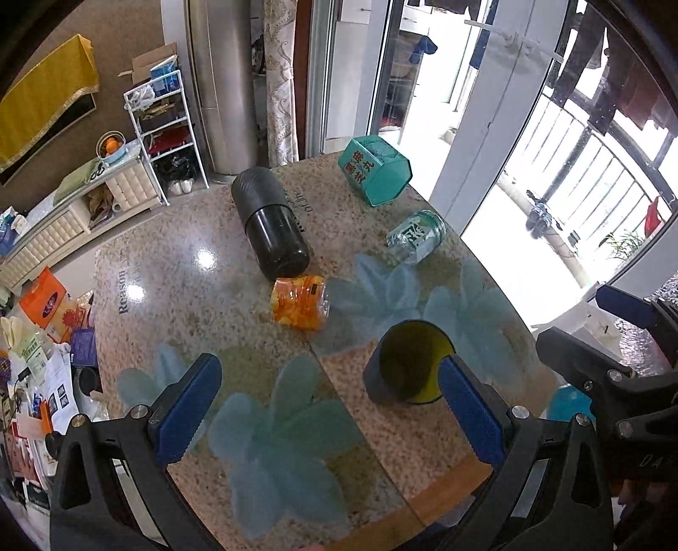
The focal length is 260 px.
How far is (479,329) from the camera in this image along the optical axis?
348 mm

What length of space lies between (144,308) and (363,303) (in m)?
0.33

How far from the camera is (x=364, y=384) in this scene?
300 mm

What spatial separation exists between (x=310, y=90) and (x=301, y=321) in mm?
1525

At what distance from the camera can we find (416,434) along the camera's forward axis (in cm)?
27.1

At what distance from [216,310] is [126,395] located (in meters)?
0.19

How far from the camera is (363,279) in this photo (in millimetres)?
376

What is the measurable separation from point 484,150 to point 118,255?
90.8cm

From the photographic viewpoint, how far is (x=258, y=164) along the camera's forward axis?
1.60m

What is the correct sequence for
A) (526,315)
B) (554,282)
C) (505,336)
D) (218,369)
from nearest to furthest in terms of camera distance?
(218,369), (505,336), (526,315), (554,282)

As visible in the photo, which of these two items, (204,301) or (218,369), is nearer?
(218,369)

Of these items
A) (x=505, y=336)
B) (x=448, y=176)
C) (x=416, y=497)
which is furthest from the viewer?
(x=448, y=176)

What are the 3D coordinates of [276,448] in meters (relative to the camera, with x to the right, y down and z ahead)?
(-0.067, 0.194, 0.253)

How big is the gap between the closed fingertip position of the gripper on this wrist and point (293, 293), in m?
0.17

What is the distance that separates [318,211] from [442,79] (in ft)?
6.97

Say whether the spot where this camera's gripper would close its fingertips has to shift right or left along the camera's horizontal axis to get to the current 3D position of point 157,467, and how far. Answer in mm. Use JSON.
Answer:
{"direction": "left", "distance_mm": 46}

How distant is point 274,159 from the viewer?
4.966 ft

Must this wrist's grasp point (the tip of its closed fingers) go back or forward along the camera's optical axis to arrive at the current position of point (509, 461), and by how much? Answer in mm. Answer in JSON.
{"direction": "back", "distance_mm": 86}

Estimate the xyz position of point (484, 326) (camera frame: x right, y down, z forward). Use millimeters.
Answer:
(234, 69, 352)

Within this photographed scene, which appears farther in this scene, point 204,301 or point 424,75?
point 424,75

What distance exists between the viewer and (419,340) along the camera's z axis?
24.7 centimetres

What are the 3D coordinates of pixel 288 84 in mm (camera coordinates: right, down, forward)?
(-247, -1081, 1114)

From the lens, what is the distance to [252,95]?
4.000ft

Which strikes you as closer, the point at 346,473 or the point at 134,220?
the point at 346,473

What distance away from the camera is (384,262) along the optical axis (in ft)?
1.29

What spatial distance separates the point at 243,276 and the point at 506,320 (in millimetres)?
423

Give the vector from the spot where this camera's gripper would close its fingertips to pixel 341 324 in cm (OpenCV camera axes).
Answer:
(1.1, 2.2, 20.8)
